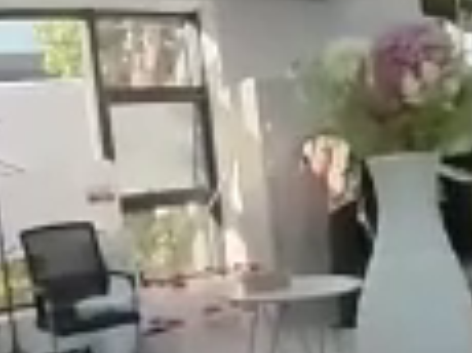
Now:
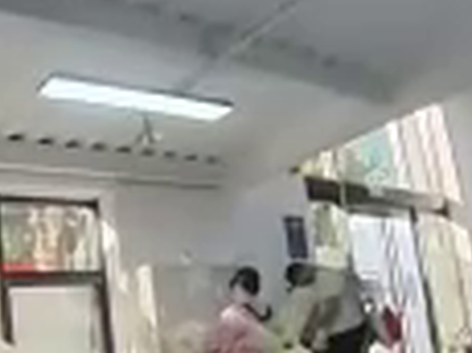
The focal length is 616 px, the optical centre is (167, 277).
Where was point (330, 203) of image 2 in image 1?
[447, 16]
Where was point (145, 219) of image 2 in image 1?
[248, 31]
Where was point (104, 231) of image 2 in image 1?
[205, 45]
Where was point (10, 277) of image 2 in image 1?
[109, 95]
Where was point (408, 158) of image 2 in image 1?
out of view
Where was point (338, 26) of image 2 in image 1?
out of view
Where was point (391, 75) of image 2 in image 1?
out of view
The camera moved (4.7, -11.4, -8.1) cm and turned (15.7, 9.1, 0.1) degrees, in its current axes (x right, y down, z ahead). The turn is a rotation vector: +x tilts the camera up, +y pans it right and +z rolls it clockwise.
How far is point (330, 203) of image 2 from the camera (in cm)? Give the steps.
In image 1: (447, 16)
Lens distortion: too large to triangulate
Depth by eye ≈ 546.1 cm
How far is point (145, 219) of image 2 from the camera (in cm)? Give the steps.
In image 1: (248, 31)
Lens distortion: too large to triangulate
Depth by eye ≈ 507.1 cm
